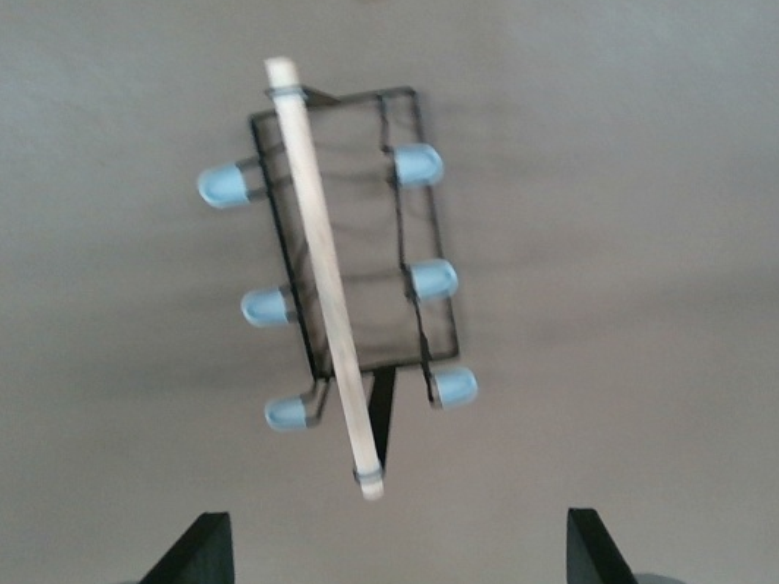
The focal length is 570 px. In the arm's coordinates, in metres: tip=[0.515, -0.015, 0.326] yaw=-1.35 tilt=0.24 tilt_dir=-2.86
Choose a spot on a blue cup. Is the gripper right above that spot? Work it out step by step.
Blue cup: at (419, 164)
Where the gripper would land: (419, 252)
Error right in the image ~ 0.005 m
Error up in the image ~ 0.084 m
Image right, in the arm's axes = (cos(yaw), sin(yaw)) = (cos(-1.35), sin(-1.35)) = (0.219, -0.976)
Image up, in the arm's axes = (-sin(yaw), cos(yaw)) = (0.976, 0.219)
Move = error right * image right + error up * image up = 0.005 * (0.219, -0.976) + 0.084 * (0.976, 0.219) = (0.083, 0.014) m
Target = tip + move = (0.515, -0.015) + (0.083, 0.014) = (0.598, -0.001) m
Distance to move = sqrt(0.083**2 + 0.014**2) = 0.084 m
Lined up (within 0.02 m)? 0.084 >= 0.02, so no
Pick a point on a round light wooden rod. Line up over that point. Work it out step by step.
Round light wooden rod: at (281, 72)
Where the gripper would land: (419, 252)
Error right in the image ~ -0.061 m
Error up in the image ~ 0.131 m
Image right, in the arm's axes = (cos(yaw), sin(yaw)) = (cos(-1.35), sin(-1.35)) = (0.219, -0.976)
Image up, in the arm's axes = (-sin(yaw), cos(yaw)) = (0.976, 0.219)
Move = error right * image right + error up * image up = -0.061 * (0.219, -0.976) + 0.131 * (0.976, 0.219) = (0.114, 0.088) m
Target = tip + move = (0.515, -0.015) + (0.114, 0.088) = (0.629, 0.073) m
Distance to move = sqrt(0.114**2 + 0.088**2) = 0.144 m
Lined up before the move (within 0.02 m)? 0.144 >= 0.02, so no
